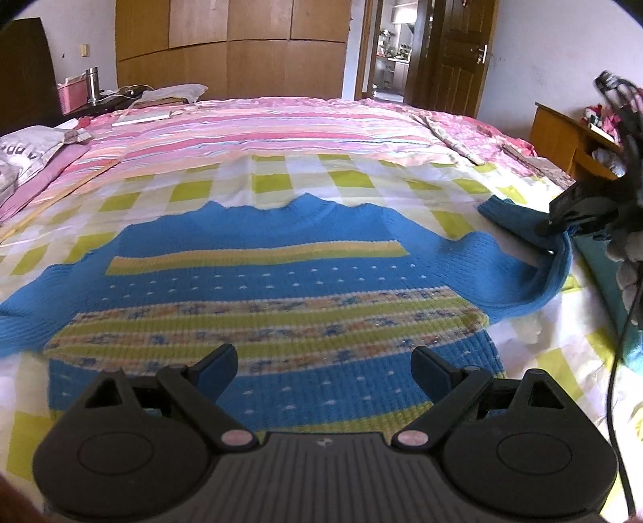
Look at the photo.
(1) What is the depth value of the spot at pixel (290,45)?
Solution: 158 centimetres
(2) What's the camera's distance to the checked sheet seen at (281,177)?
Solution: 40 centimetres
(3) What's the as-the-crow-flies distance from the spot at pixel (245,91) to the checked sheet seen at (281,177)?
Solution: 186 centimetres
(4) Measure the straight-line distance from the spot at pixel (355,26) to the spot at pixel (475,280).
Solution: 239 centimetres
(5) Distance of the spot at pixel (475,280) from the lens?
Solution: 25 centimetres
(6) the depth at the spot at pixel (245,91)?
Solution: 175 centimetres
